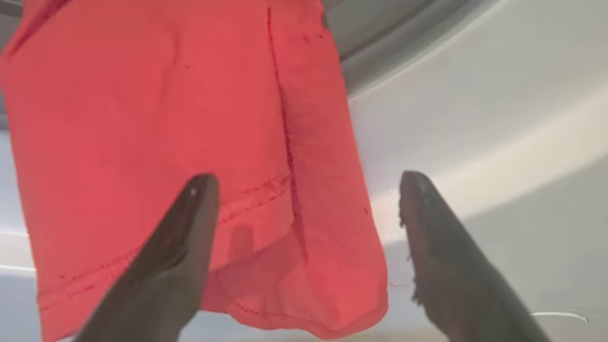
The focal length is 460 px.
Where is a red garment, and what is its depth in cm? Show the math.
Position in the image: (170, 75)
Edge pixels: (17, 177), (350, 121)
Apparent span = √((350 − 17)² + (177 − 121)²) = 338 px
Physical span ≈ 11.8 cm
Distance from the camera = focal length × physical span / apparent span = 460 × 11.8 / 338 = 16.1 cm
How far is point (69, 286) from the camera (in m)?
0.163
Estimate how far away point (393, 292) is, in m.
0.258
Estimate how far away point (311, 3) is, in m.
0.147
